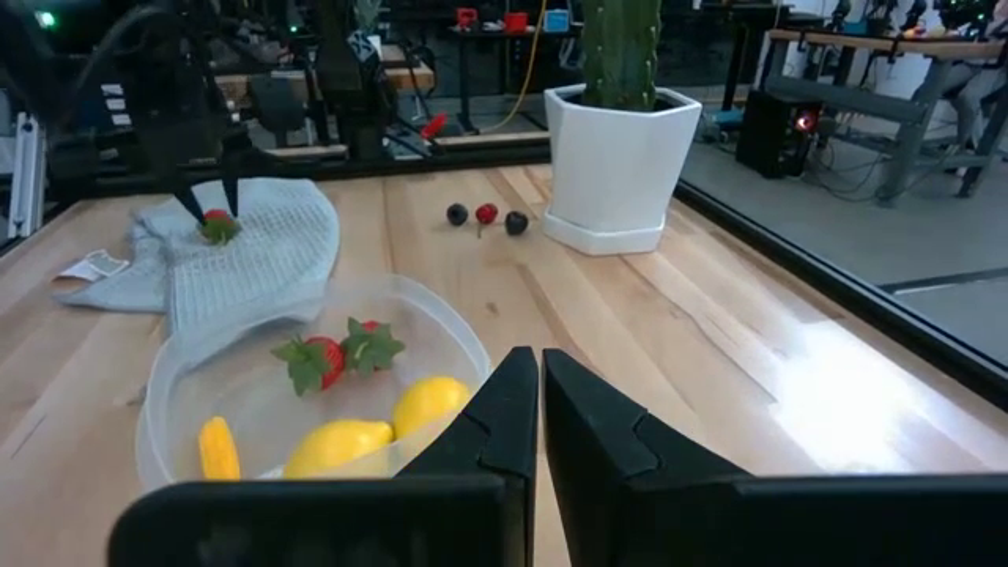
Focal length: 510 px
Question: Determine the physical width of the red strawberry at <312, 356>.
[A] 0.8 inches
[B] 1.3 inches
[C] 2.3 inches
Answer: B

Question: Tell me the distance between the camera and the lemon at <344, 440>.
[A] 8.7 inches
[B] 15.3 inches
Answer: A

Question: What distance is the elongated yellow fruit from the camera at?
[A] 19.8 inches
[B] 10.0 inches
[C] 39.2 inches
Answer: B

